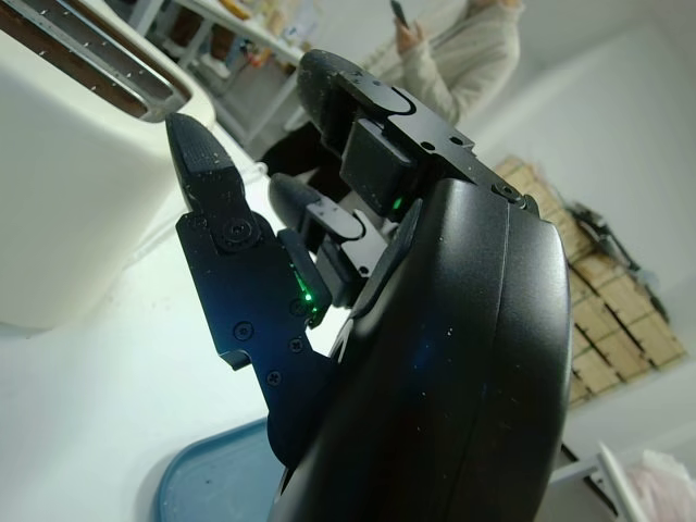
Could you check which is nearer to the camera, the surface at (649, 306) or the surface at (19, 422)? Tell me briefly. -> The surface at (19, 422) is closer.
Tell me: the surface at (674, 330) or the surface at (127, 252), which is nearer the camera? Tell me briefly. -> The surface at (127, 252) is closest.
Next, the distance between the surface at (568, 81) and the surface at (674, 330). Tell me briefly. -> My estimate is 6.4 feet.
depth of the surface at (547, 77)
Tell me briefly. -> The depth is 7.7 feet.
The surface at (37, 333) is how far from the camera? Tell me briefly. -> The surface at (37, 333) sits about 0.7 feet away.
